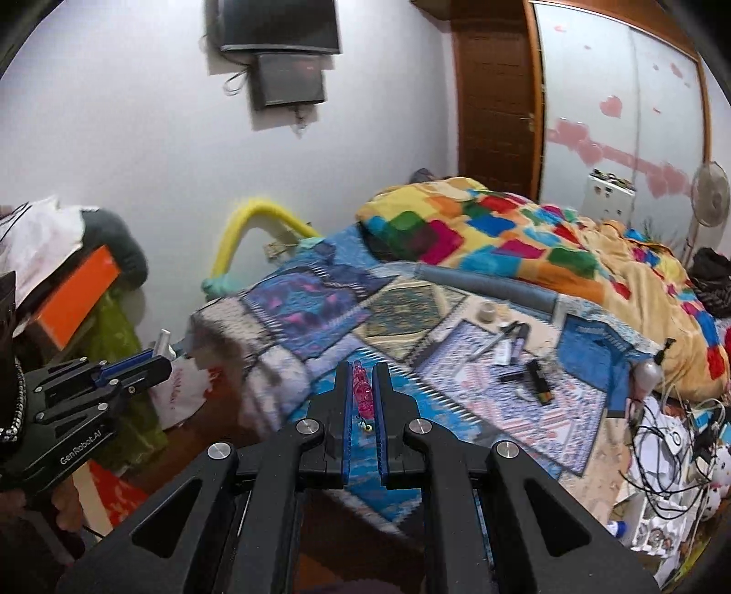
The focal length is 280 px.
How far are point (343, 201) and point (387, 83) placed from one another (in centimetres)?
98.7

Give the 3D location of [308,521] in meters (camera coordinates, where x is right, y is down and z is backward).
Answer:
(-0.134, 0.608, -0.602)

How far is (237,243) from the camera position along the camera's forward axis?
121.1 cm

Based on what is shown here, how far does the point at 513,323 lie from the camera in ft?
1.533

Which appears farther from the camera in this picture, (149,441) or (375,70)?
(375,70)

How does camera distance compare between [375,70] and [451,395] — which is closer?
[451,395]

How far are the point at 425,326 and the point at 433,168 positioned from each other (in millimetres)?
2434

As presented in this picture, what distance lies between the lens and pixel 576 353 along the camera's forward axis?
405mm

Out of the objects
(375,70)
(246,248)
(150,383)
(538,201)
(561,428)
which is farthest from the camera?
(538,201)

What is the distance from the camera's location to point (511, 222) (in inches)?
32.60

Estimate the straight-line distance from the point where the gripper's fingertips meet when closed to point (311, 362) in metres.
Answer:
0.355

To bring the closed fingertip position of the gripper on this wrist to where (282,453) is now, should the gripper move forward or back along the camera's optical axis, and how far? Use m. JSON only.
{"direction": "back", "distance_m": 0.063}

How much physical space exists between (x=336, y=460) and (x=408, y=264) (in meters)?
0.794

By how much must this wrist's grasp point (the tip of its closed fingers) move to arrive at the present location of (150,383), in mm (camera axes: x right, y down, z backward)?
(-138, 17, -16)

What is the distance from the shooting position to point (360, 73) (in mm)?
1351

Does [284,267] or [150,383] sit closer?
[150,383]

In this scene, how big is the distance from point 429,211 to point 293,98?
0.866 meters

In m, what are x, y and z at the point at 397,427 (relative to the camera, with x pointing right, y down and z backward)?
(0.012, 0.038, -0.079)

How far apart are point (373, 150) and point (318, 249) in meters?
1.281

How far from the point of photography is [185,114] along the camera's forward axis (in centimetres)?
78.1

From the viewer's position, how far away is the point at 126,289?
79.7 cm

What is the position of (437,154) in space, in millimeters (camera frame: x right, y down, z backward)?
(803, -1465, -2436)

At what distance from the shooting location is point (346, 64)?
1.242 metres

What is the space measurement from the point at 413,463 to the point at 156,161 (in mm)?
1210

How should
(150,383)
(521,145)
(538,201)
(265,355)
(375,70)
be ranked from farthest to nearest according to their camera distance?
(521,145) → (538,201) → (375,70) → (265,355) → (150,383)

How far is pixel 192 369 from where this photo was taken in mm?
892

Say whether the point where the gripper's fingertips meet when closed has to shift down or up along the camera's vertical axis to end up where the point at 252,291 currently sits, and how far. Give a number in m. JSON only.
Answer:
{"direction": "up", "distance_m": 0.062}
